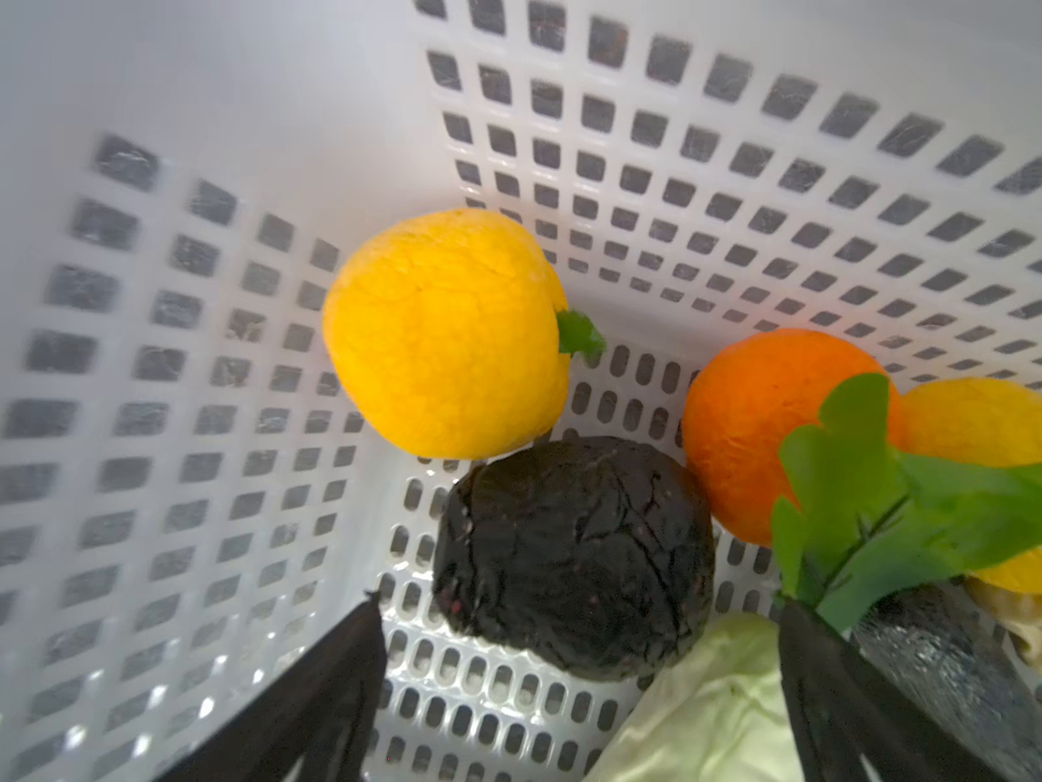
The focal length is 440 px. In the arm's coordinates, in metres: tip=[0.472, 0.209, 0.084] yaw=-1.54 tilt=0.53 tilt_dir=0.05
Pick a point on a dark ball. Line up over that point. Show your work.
Dark ball: pixel (570, 541)
Spot straight below the gripper: (575, 617)
Offset right in the image ≈ -0.002 m
Offset up in the image ≈ 0.015 m
Image right, in the arm's axes = (cos(yaw), sin(yaw)) = (cos(-1.54), sin(-1.54)) = (0.031, -1.000)
Image up, in the arm's axes = (-sin(yaw), cos(yaw)) = (1.000, 0.031)
Move = offset right × image right + offset up × image up = -0.002 × (0.031, -1.000) + 0.015 × (1.000, 0.031) = (0.015, 0.002) m
Target = tip + move = (0.472, 0.209) + (0.015, 0.002) = (0.487, 0.211) m
Distance to move = √(0.015² + 0.002²) = 0.015 m
Lined up before the move (within 0.02 m)? 0.015 < 0.02, so yes
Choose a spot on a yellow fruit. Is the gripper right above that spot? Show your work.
Yellow fruit: pixel (441, 331)
Spot straight below the gripper: (575, 617)
Offset right in the image ≈ -0.029 m
Offset up in the image ≈ 0.060 m
Image right, in the arm's axes = (cos(yaw), sin(yaw)) = (cos(-1.54), sin(-1.54)) = (0.031, -1.000)
Image up, in the arm's axes = (-sin(yaw), cos(yaw)) = (1.000, 0.031)
Move = offset right × image right + offset up × image up = -0.029 × (0.031, -1.000) + 0.060 × (1.000, 0.031) = (0.059, 0.031) m
Target = tip + move = (0.472, 0.209) + (0.059, 0.031) = (0.531, 0.240) m
Distance to move = √(0.059² + 0.031²) = 0.067 m
Lined up (within 0.02 m)? 0.067 ≥ 0.02, so no
